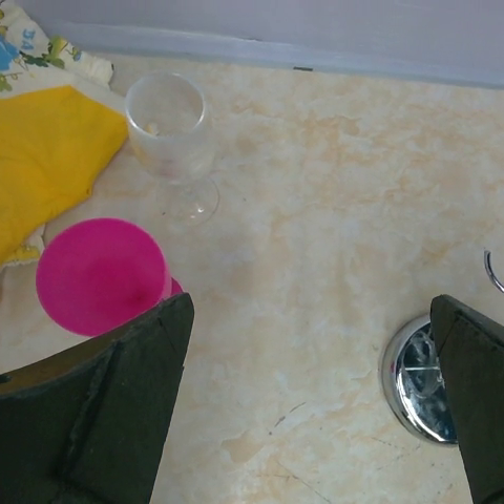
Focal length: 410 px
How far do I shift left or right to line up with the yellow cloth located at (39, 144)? left by 277 millimeters
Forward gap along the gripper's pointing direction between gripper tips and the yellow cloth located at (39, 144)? 264 millimeters
